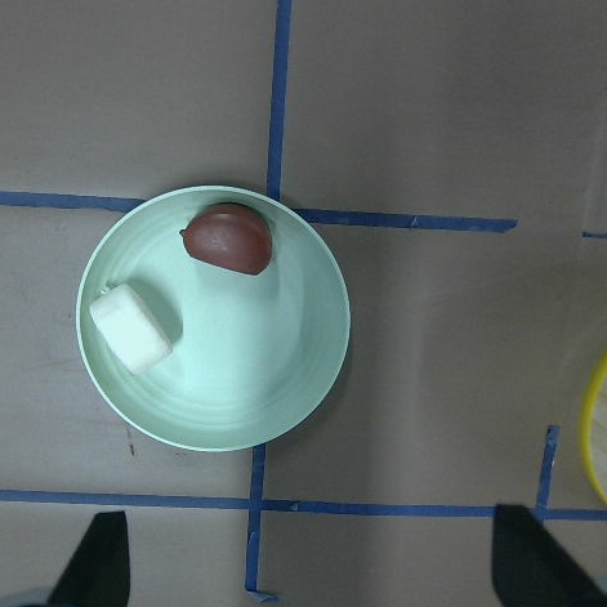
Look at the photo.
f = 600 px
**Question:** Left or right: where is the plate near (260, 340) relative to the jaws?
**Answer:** left

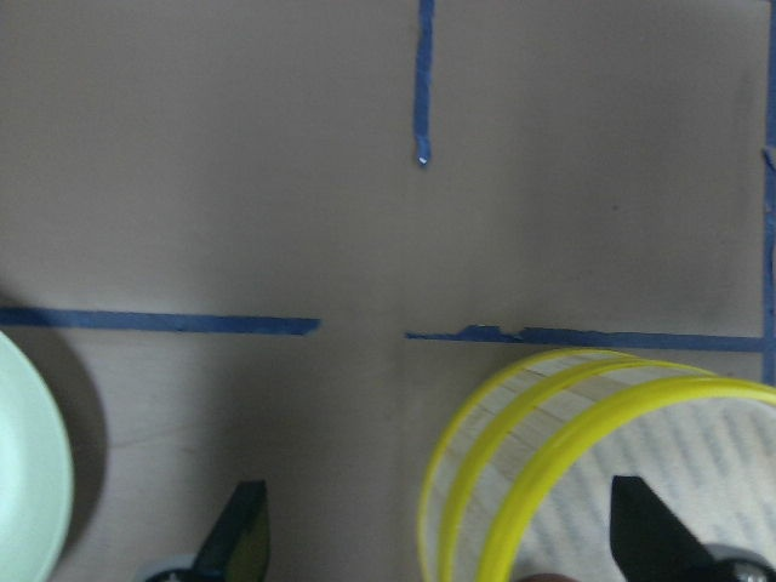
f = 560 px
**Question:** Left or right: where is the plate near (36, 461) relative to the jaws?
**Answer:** left

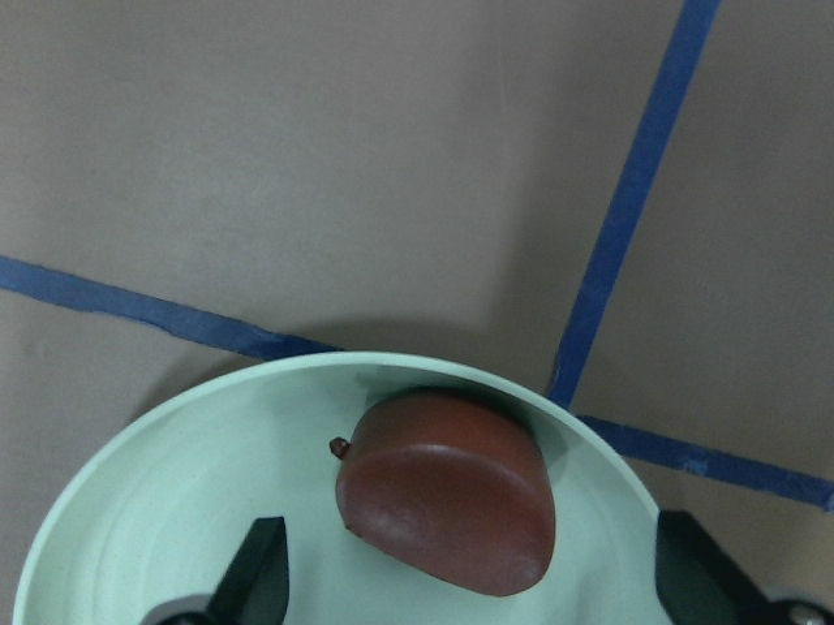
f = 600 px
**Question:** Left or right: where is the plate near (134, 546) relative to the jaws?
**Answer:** left

